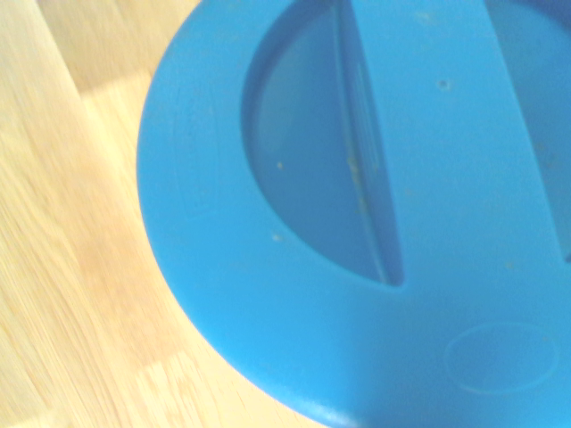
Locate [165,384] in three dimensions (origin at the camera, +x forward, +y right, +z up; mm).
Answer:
(393, -87, -127)

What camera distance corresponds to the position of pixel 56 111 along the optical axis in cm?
37.2

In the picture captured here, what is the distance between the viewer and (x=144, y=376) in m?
0.392

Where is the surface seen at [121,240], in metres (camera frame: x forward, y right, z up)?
(0.381, -0.116, -0.022)

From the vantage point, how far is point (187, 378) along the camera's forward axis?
39.4cm

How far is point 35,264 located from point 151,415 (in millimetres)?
136

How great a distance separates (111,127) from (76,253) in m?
0.091

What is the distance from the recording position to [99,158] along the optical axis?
37.6 centimetres

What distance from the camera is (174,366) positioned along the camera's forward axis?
39.3 cm

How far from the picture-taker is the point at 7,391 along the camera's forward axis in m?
0.385

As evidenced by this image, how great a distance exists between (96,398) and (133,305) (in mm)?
72

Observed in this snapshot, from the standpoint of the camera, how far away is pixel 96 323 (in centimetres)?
38.6

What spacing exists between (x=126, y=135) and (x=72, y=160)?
0.040m

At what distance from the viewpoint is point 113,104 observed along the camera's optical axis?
0.374 metres

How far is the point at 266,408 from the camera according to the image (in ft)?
1.302

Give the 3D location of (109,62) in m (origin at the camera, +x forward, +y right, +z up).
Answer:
(0.372, -0.121, 0.100)

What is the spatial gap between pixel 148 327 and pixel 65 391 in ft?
0.241

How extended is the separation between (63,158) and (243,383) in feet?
0.668
